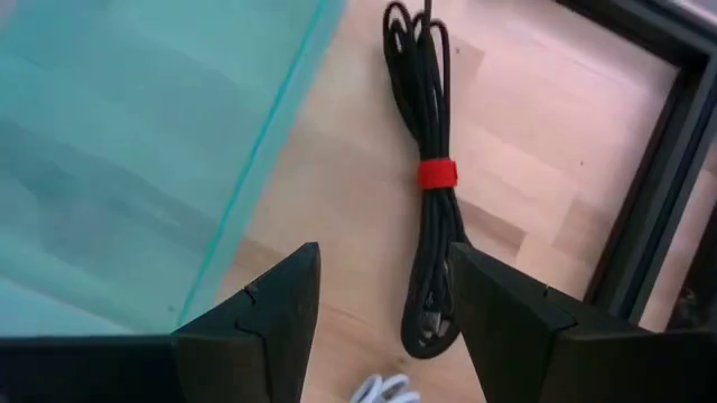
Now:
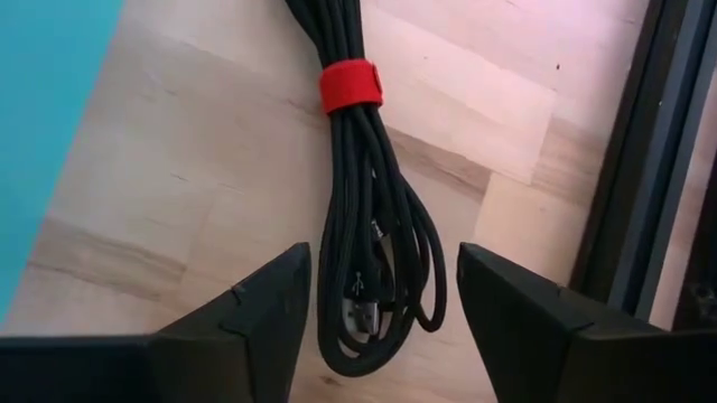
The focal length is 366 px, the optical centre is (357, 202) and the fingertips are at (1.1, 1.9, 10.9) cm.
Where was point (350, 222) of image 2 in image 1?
[431, 263]
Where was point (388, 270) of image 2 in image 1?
[448, 293]
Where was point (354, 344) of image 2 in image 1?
[423, 338]
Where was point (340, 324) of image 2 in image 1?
[417, 325]
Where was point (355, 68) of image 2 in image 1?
[442, 164]
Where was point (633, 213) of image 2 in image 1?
[625, 275]
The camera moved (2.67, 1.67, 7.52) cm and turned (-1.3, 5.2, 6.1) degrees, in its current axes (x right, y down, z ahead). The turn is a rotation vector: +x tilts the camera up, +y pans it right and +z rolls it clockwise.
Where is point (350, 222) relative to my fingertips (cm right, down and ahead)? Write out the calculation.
Same point in image 1: (431, 263)
Lens distortion: small
With the camera's turn undone = (431, 263) rotated by (1.3, -5.2, -6.1) degrees = (402, 247)
Parallax in x = 402 − 350 = 52 px
Pixels from centre = 402 − 357 = 45 px
Depth = (focal length × move right − pixels from centre × move ahead) / parallax = (366 × 2.67 − 45 × 7.52) / 52 = (977.22 − 338.4) / 52 = 638.82 / 52 = 12.3 cm
Right of the camera = (x − centre x) × depth / focal length = (350 − 357) × 12.3 / 366 = -0.2 cm
Down from the camera = (y − centre y) × depth / focal length = (222 − 202) × 12.3 / 366 = 0.7 cm
Offset = (right, down, depth) − fingertips = (-0.2, 0.7, 12.3) − (1.1, 1.9, 10.9) = (-1.3, -1.2, 1.4) cm
Would the fingertips close on that exact spot? no
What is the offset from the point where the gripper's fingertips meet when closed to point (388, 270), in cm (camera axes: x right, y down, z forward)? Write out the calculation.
Same point in image 1: (448, 293)
Lens distortion: small, but the parallax is too slight for a reliable depth
Depth by eye ≈ 13.3 cm
Right of the camera = (x − centre x) × depth / focal length = (388 − 357) × 13.3 / 366 = 1.1 cm
Down from the camera = (y − centre y) × depth / focal length = (270 − 202) × 13.3 / 366 = 2.5 cm
Offset = (right, down, depth) − fingertips = (1.1, 2.5, 13.3) − (1.1, 1.9, 10.9) = (0.0, 0.6, 2.4) cm
Would the fingertips close on that exact spot? no
